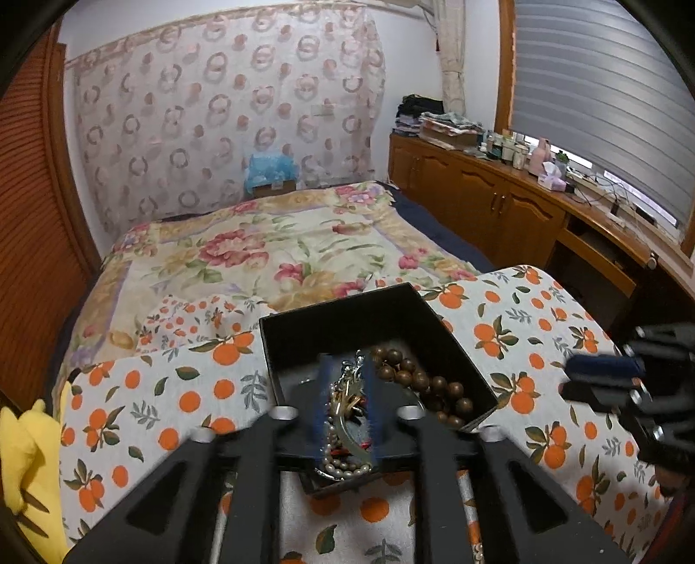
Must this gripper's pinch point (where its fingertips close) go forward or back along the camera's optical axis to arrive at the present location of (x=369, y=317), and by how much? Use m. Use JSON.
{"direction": "forward", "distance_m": 0.094}

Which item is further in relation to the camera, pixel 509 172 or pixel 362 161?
pixel 362 161

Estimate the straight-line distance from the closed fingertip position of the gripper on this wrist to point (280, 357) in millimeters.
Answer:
98

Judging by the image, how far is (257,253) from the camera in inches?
34.55

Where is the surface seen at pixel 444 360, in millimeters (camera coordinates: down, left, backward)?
(50, -74, -192)

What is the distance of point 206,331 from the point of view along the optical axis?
0.57m

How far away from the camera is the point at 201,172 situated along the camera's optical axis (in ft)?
5.00

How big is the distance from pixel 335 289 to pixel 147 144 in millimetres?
1715

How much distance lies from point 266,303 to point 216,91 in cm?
164.4

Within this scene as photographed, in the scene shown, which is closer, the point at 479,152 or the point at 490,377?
the point at 490,377

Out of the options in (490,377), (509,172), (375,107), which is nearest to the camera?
(490,377)

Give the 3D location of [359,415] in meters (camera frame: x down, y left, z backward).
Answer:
(0.090, -0.009, -0.185)

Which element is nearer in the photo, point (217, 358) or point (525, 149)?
point (217, 358)

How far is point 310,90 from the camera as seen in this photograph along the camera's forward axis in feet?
4.79

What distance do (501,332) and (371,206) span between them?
3.435 ft

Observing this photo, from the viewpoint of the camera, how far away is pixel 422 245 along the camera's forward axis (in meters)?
0.94

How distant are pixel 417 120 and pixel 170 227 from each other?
5.794 feet

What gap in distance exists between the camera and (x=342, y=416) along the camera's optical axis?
0.553 ft

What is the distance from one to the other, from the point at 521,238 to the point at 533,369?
1.22 m

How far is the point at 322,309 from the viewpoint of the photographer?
203 mm

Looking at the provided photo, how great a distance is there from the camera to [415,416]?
0.08m

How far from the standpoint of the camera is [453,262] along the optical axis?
0.85 metres

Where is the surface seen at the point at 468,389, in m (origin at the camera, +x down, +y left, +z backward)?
(0.067, -0.086, -0.167)

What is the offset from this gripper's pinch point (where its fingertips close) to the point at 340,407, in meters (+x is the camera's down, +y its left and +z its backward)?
(0.043, 0.005, -0.044)

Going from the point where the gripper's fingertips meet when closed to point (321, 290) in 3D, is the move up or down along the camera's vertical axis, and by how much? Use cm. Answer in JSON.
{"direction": "up", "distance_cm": 4.8}

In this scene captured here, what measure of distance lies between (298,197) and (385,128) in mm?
1221

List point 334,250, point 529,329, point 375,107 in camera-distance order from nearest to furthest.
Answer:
point 529,329 < point 334,250 < point 375,107
